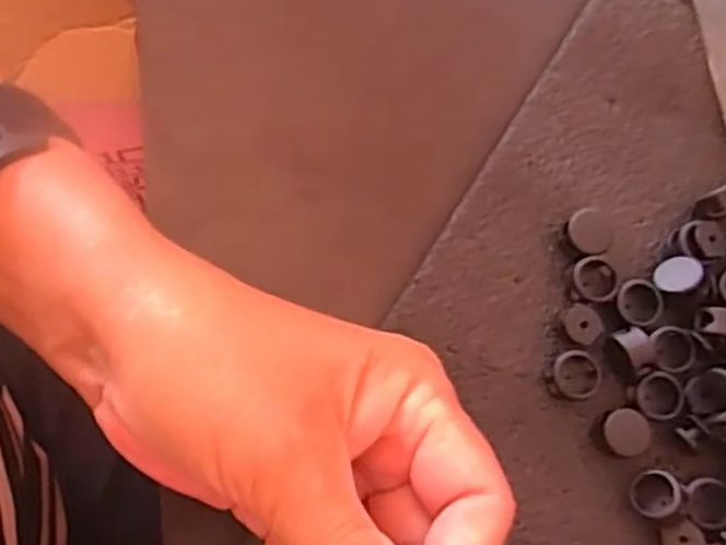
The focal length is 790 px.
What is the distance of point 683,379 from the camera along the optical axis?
28.8 centimetres

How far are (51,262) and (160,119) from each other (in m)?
0.114

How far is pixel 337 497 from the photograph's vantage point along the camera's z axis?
18.2 centimetres

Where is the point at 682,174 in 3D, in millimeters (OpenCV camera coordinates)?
(121, -37, 316)

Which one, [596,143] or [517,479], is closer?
[517,479]

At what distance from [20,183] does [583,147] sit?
0.678ft

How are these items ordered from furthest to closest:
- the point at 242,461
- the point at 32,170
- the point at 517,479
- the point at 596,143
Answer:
the point at 596,143, the point at 517,479, the point at 32,170, the point at 242,461

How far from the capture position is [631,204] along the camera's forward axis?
0.311 m

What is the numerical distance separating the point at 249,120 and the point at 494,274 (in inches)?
4.31

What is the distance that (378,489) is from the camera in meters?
0.208

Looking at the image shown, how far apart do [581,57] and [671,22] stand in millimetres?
42

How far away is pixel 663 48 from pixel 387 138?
0.115m

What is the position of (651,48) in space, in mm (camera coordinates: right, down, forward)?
(112, -87, 324)

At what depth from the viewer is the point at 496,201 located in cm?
30.0

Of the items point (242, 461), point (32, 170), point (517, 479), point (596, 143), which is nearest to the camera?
point (242, 461)

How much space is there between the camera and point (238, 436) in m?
0.177

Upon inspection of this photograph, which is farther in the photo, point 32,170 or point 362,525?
point 32,170

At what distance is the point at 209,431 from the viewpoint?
178 millimetres

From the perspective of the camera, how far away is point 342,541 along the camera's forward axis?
0.178m

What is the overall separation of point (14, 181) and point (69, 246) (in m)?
0.027

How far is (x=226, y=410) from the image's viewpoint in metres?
0.179

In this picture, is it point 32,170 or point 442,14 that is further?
point 442,14

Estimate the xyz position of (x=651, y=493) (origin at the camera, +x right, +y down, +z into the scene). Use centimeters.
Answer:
(9.7, 7.5, 27.7)
